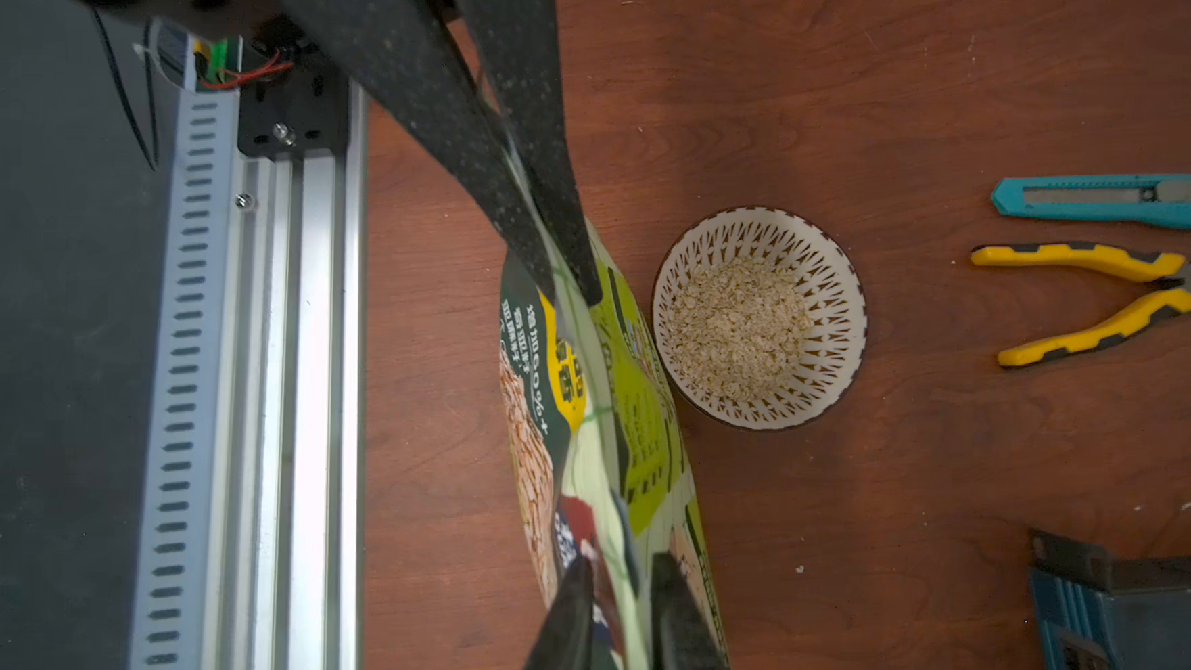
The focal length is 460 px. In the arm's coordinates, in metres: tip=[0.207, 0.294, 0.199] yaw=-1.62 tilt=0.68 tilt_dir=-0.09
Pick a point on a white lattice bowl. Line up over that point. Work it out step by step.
White lattice bowl: at (773, 234)
Going straight down, the gripper lands at: (628, 584)
Offset right in the picture ≈ 0.089 m
Offset up in the picture ≈ 0.138 m
Picture right, in the arm's axes = (cos(yaw), sin(yaw)) = (cos(-1.62), sin(-1.62)) = (-0.049, -0.999)
Picture up, in the arm's axes = (-sin(yaw), cos(yaw)) = (0.999, -0.049)
Move = offset right × picture right + offset up × picture up = 0.089 × (-0.049, -0.999) + 0.138 × (0.999, -0.049) = (0.134, -0.096) m
Goal = tip + move = (0.207, 0.294) + (0.134, -0.096) = (0.341, 0.198) m
Distance to move = √(0.134² + (-0.096)²) = 0.165 m
Lined up before the move (within 0.02 m)? 0.165 ≥ 0.02, so no
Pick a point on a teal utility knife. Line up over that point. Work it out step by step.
Teal utility knife: at (1165, 200)
Going straight down, the gripper lands at: (628, 584)
Offset right in the picture ≈ 0.363 m
Offset up in the picture ≈ 0.174 m
Picture right, in the arm's axes = (cos(yaw), sin(yaw)) = (cos(-1.62), sin(-1.62)) = (-0.049, -0.999)
Picture up, in the arm's axes = (-sin(yaw), cos(yaw)) = (0.999, -0.049)
Move = offset right × picture right + offset up × picture up = 0.363 × (-0.049, -0.999) + 0.174 × (0.999, -0.049) = (0.156, -0.371) m
Goal = tip + move = (0.207, 0.294) + (0.156, -0.371) = (0.363, -0.077) m
Distance to move = √(0.156² + (-0.371)²) = 0.402 m
Lined up before the move (within 0.02 m)? 0.402 ≥ 0.02, so no
